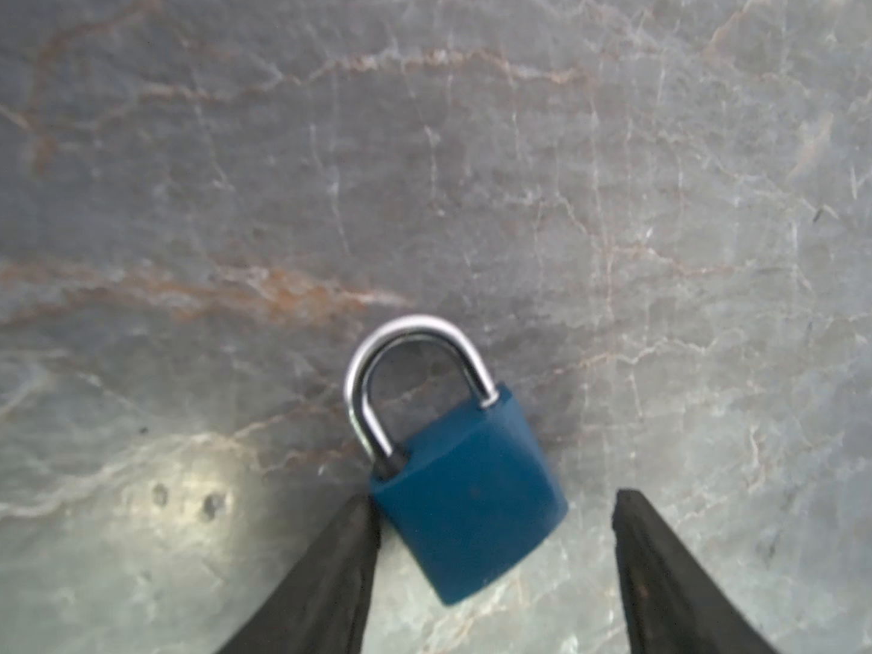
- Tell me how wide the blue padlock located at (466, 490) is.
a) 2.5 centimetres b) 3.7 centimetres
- b) 3.7 centimetres
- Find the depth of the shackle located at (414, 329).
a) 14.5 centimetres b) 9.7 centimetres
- b) 9.7 centimetres
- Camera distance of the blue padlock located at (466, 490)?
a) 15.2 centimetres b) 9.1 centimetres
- b) 9.1 centimetres
